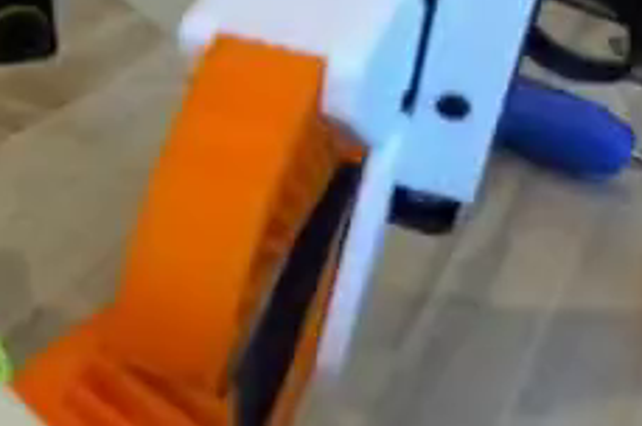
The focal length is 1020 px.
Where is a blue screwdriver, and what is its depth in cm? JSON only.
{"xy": [562, 130], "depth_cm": 60.9}
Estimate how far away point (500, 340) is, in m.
0.48
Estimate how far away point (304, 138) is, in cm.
15.8
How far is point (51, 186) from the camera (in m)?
0.51
